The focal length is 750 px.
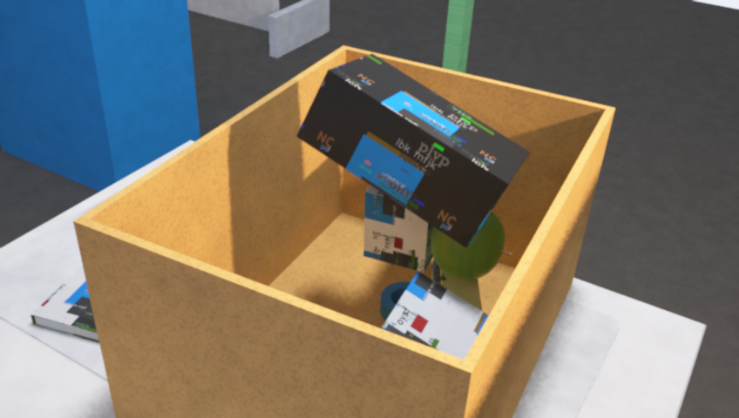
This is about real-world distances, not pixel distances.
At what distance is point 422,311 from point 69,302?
0.381 metres

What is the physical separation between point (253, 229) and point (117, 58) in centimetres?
175.3

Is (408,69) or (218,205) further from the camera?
(408,69)

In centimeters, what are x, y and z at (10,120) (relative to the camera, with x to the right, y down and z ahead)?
(-126.3, -31.1, 261.7)

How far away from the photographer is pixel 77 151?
2494 mm

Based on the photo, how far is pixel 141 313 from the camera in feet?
1.784

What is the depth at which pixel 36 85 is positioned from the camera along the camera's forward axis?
2.439 m

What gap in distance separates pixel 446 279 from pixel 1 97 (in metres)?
2.349

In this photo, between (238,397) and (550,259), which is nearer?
(238,397)

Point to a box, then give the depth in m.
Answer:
(411,144), 0.590 m

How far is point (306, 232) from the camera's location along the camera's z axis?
2.831ft

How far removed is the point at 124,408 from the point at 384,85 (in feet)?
1.144

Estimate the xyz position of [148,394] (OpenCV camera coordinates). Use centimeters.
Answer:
(-17.7, 14.9, 59.6)

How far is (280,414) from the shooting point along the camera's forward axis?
1.724 ft

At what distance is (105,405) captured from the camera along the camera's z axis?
2.199ft

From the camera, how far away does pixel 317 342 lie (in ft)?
1.539

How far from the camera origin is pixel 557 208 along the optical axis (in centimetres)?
56.7

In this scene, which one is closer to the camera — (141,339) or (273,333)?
(273,333)
